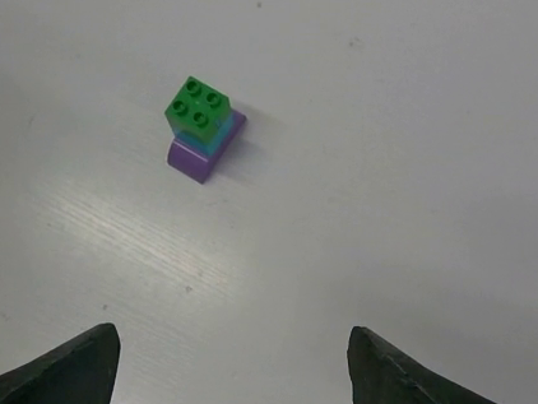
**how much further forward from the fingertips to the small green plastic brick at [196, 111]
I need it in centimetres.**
20.6

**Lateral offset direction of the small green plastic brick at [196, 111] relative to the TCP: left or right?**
left

